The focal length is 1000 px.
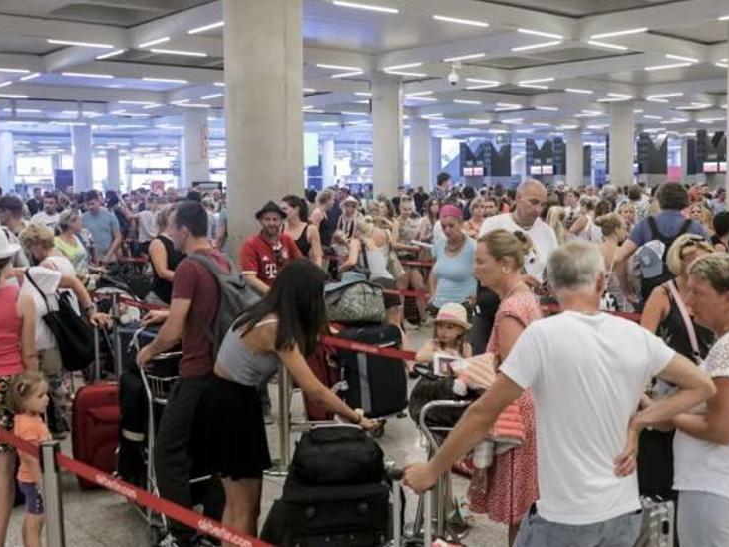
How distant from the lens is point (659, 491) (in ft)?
11.6

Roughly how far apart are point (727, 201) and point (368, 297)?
1361 centimetres

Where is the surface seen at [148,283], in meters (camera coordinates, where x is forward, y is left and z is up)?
(9.98, 2.12, -0.10)

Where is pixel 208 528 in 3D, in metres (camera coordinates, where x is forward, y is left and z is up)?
(3.26, 0.50, -0.82)

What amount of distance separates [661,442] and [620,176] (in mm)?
31585

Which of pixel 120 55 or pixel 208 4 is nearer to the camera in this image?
pixel 208 4

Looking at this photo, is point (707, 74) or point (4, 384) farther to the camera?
point (707, 74)

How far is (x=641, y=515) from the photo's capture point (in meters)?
2.88

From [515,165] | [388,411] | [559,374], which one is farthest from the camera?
[515,165]

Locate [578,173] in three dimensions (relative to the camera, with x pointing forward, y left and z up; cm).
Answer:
(4605, -1002, 469)

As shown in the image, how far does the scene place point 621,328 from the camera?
2.73m

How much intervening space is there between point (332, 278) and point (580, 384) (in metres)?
9.19

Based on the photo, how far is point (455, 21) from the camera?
16061 millimetres

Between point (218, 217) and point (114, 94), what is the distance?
19.1 metres

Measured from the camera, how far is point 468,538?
16.6 ft

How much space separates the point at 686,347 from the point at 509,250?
0.92 meters

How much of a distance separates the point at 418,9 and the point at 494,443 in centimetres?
1231

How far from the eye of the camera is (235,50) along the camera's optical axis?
1179 centimetres

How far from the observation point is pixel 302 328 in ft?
13.4

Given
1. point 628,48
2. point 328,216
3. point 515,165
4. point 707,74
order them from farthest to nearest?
1. point 515,165
2. point 707,74
3. point 628,48
4. point 328,216

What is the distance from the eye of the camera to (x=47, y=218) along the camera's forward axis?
14000mm

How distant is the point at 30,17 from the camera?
17.4m

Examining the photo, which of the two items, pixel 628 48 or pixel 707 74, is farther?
pixel 707 74
